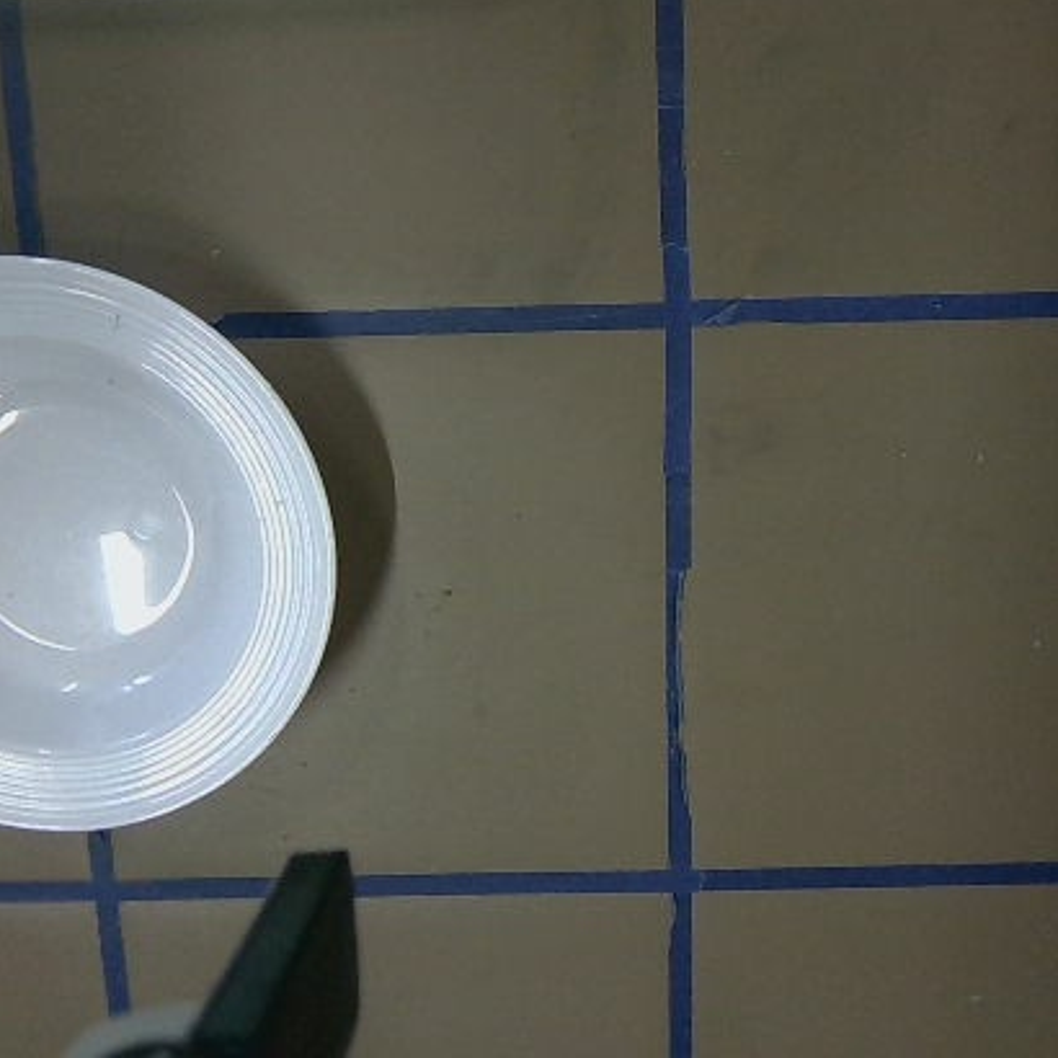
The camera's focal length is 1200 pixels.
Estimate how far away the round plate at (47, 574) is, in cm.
47.1
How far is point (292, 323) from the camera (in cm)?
46.5
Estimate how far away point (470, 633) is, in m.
0.490
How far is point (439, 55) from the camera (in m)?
0.444
